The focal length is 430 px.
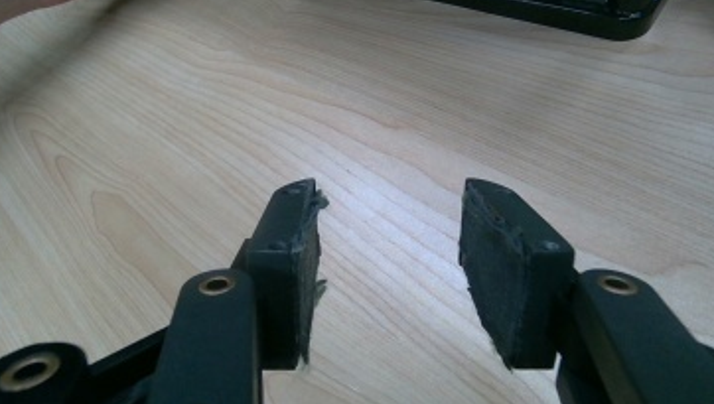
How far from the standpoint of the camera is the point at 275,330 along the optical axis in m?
0.076

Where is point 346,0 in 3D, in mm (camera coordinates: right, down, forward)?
(-7, -137, 287)

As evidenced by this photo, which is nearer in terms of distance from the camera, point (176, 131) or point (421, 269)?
point (421, 269)

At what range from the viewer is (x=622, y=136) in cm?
18.4

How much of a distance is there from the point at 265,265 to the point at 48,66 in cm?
40.6

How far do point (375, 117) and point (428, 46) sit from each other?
0.056 metres

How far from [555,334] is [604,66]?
17.7cm

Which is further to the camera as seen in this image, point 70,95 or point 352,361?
point 70,95

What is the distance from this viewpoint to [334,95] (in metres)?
0.247

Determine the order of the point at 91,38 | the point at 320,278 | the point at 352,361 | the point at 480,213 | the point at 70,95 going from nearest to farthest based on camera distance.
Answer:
the point at 480,213 < the point at 352,361 < the point at 320,278 < the point at 70,95 < the point at 91,38

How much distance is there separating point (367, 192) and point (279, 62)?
123 mm

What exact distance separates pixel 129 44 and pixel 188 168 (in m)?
0.166

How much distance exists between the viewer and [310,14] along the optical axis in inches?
11.47

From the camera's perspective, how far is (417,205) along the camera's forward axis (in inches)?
7.74

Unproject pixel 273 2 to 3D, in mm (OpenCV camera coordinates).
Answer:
(-62, -147, 312)

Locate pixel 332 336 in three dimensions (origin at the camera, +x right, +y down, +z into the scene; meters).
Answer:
(-0.010, 0.055, 0.179)

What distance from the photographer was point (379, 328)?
0.574ft

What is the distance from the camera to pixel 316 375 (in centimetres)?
17.3

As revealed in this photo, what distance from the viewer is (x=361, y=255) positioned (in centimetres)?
19.2

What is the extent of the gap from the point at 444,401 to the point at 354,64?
0.612 feet

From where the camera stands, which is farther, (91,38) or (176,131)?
(91,38)

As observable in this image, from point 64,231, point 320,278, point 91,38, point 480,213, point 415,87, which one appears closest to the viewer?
point 480,213

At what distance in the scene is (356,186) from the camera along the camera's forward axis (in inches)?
8.32
